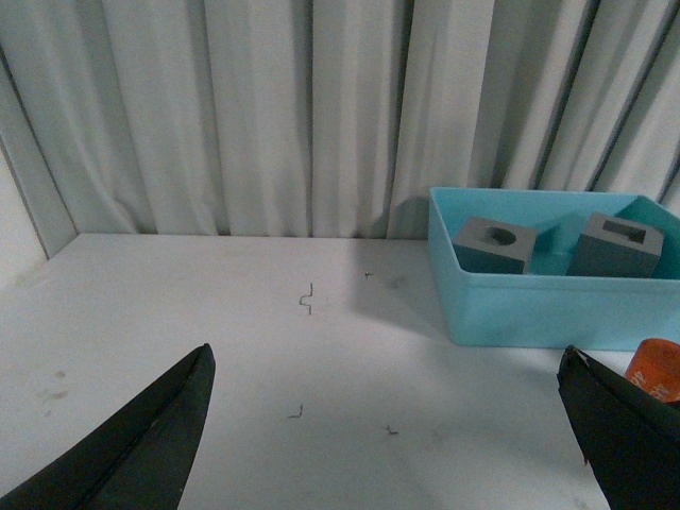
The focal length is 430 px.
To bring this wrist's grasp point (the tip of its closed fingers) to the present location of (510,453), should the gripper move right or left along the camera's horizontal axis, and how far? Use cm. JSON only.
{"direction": "right", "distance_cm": 14.0}

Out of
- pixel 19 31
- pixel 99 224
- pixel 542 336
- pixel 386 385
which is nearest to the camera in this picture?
pixel 386 385

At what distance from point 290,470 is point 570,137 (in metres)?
0.56

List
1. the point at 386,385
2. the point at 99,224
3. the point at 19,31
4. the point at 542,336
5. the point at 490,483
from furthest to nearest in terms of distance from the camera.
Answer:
1. the point at 99,224
2. the point at 19,31
3. the point at 542,336
4. the point at 386,385
5. the point at 490,483

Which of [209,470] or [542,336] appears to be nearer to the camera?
[209,470]

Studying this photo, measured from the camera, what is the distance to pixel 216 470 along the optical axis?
0.35m

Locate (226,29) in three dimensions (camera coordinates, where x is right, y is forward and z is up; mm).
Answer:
(-135, 504, 279)

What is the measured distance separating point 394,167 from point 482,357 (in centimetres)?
30.0

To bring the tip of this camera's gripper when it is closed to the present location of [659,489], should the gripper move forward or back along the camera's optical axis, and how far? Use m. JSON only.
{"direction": "back", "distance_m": 0.029}

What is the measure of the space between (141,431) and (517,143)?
2.065ft

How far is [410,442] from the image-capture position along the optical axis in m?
0.38

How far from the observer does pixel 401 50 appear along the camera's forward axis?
1.754 feet

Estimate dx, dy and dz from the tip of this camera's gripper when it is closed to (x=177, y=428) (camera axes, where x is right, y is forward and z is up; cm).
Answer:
(-4.0, -2.0, -1.1)

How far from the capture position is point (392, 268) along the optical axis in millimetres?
616

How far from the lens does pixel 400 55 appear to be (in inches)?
21.20

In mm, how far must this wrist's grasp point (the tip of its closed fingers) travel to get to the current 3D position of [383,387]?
346

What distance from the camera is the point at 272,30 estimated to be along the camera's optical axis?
51.1cm

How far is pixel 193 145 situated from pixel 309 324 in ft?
1.02

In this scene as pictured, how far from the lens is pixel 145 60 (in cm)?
52.7

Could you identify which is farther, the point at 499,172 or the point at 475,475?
the point at 499,172

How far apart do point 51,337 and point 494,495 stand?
19.41 inches

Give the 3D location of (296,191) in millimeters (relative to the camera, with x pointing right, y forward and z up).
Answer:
(-65, 648, 107)

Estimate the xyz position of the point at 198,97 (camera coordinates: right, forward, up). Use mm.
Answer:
(-190, 567, 221)

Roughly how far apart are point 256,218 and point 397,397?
0.38m

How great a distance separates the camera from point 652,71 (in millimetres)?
544

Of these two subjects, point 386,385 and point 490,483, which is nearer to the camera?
point 490,483

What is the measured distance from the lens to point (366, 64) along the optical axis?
1.760ft
